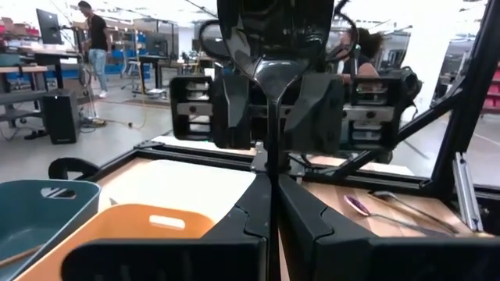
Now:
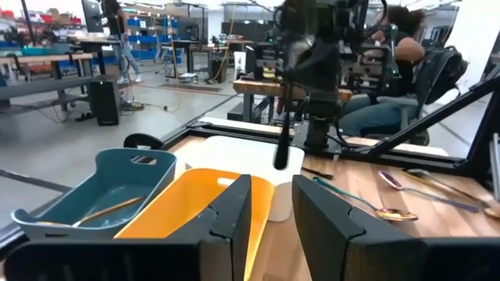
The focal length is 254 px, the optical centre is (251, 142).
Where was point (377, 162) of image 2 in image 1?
[343, 184]
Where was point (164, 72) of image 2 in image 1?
[131, 87]
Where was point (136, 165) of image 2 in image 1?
[49, 201]
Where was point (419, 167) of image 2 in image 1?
[385, 189]
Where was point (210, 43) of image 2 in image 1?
[180, 59]
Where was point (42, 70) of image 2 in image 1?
out of view
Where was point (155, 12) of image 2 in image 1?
[122, 27]
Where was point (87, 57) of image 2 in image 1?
[40, 70]
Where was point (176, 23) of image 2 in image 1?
[144, 39]
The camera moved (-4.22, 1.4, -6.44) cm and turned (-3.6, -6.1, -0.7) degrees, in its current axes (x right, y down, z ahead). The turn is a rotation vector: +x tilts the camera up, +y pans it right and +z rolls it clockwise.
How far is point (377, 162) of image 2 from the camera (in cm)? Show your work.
In image 1: (343, 184)
Lens distortion: small
With the camera's turn undone = (343, 184) rotated by (3.6, 6.1, 0.7) degrees = (374, 171)
Parallax in y = 171 − 162 = 9 px, too small to triangulate
Depth ≈ 63.0 cm
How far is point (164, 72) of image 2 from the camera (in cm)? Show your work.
In image 1: (131, 87)
Lens distortion: small
With the camera's turn undone = (131, 87) rotated by (3.6, 6.1, 0.7) degrees = (162, 72)
Parallax in x = 162 − 164 = -2 px, too small to triangulate
Depth ≈ 556.8 cm
